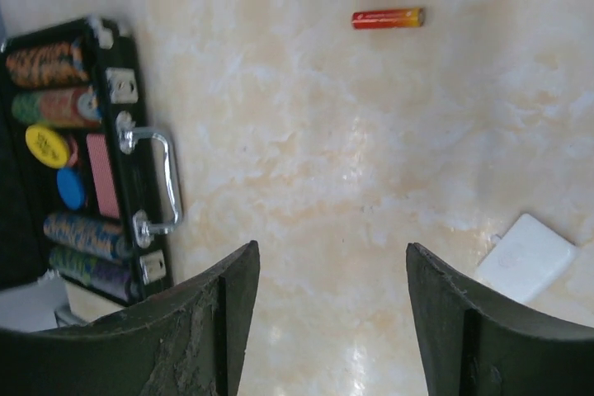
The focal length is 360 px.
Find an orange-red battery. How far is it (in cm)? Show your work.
Position in the image: (388, 16)
Edges: (351, 20), (423, 17)
Apparent size = √((423 - 351)² + (20 - 17)²) = 72 px
Actual size ≈ 4.4 cm
Distance from the camera = focal length · actual size / apparent size = 360 · 4.4 / 72 = 22.0 cm
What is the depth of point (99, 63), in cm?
31.3
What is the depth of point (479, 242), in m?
0.22
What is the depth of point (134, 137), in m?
0.33
